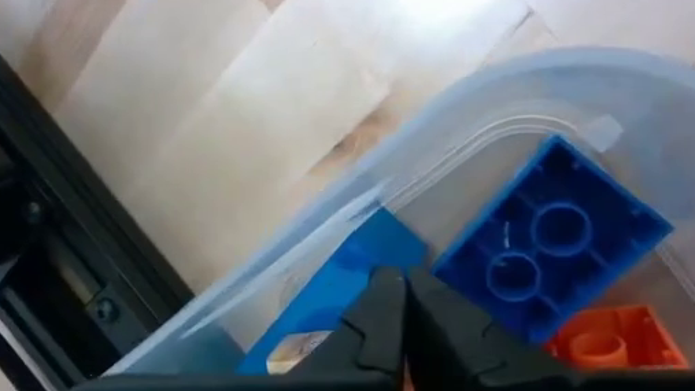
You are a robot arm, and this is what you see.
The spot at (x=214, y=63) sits 5.7 in from the camera.
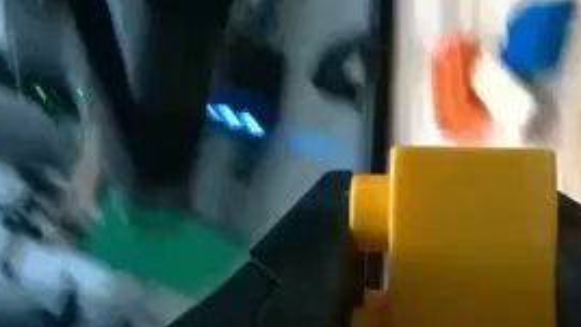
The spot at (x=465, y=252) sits 3.1 in from the camera.
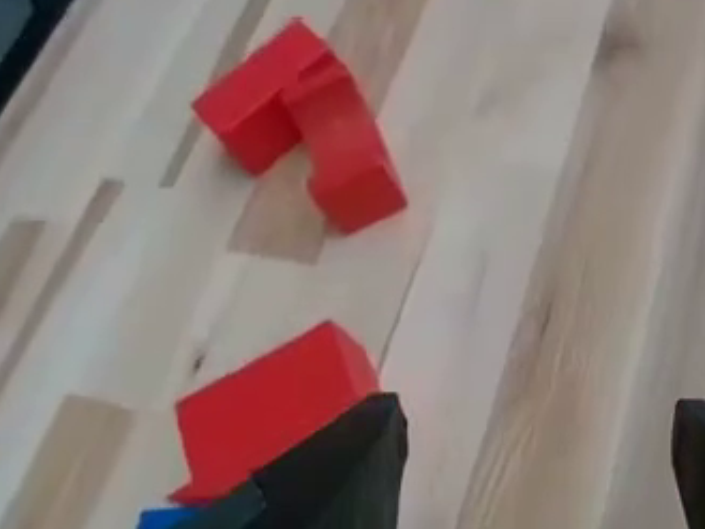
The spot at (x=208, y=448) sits 9.0 in from the camera.
